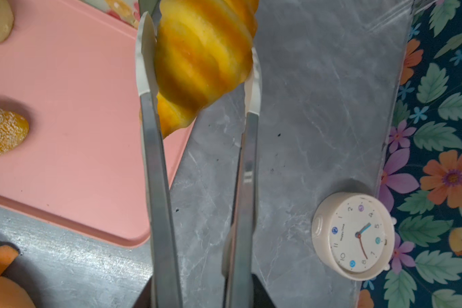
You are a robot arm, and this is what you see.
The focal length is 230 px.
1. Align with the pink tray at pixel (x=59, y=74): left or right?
Left.
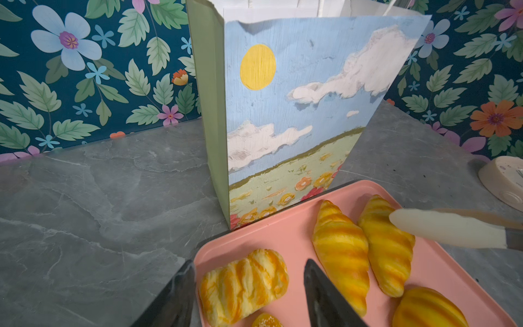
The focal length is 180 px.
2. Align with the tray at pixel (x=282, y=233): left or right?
Right.
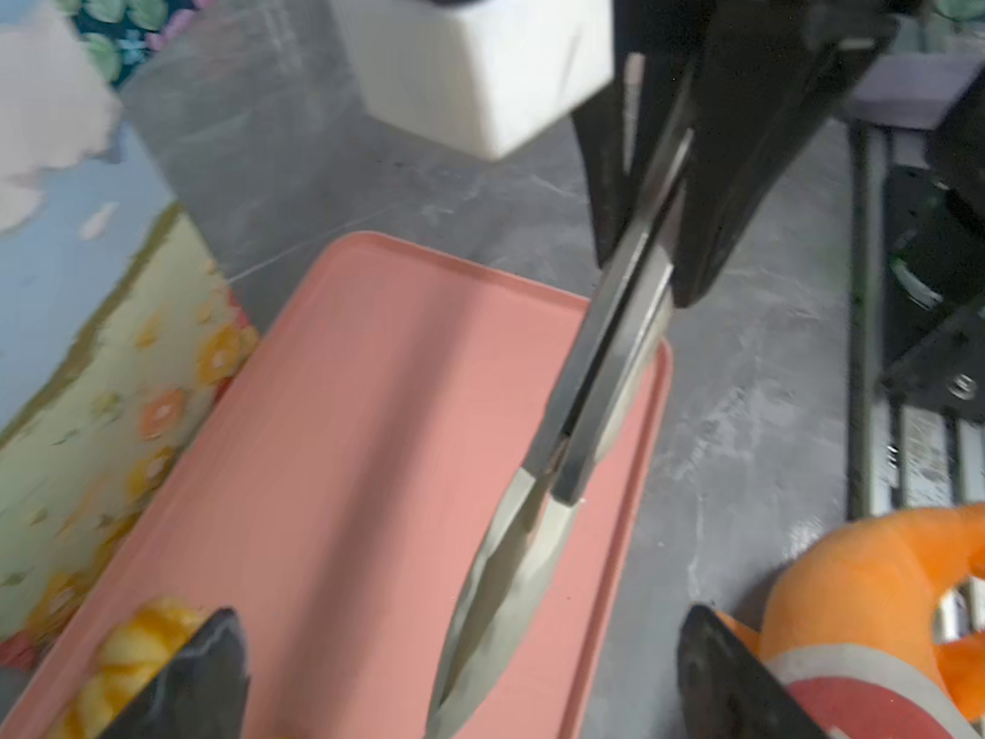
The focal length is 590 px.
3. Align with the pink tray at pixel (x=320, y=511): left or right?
Left.
